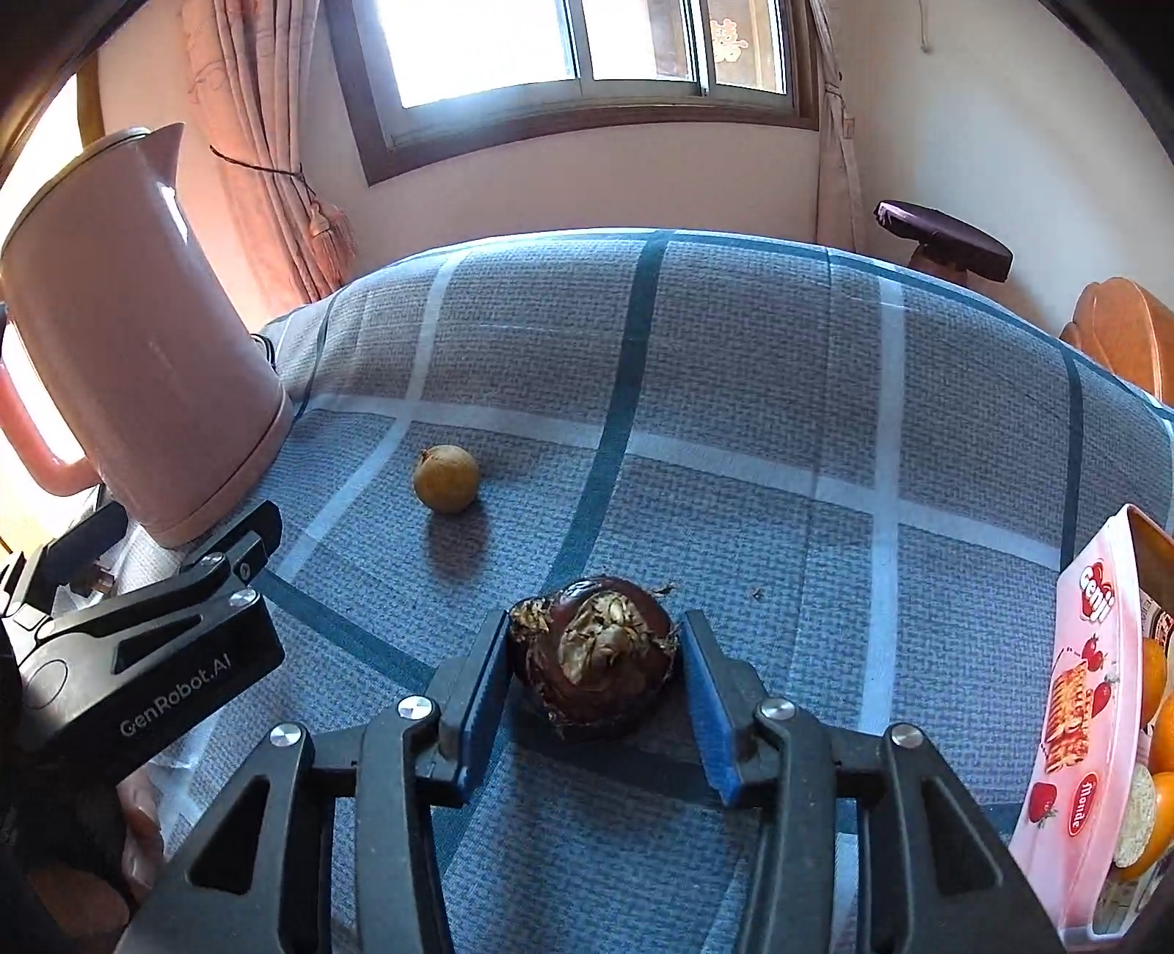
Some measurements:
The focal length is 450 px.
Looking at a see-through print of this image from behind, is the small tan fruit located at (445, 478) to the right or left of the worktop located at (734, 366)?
Right.
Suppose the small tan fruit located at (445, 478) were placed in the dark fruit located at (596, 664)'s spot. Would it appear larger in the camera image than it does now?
Yes.
